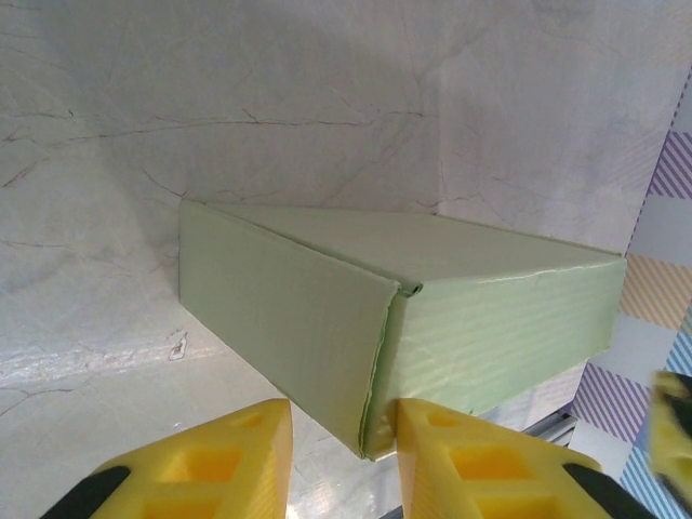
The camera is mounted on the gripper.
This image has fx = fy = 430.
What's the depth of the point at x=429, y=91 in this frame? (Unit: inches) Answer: approximately 8.6 in
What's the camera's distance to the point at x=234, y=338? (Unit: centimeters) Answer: approximately 12.7 cm
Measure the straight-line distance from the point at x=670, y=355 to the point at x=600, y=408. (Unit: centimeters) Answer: approximately 12.5 cm
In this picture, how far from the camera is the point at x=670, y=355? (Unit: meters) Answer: approximately 0.577 m
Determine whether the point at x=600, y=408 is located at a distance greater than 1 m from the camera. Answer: no
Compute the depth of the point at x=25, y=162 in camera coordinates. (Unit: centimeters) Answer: approximately 11.7 cm
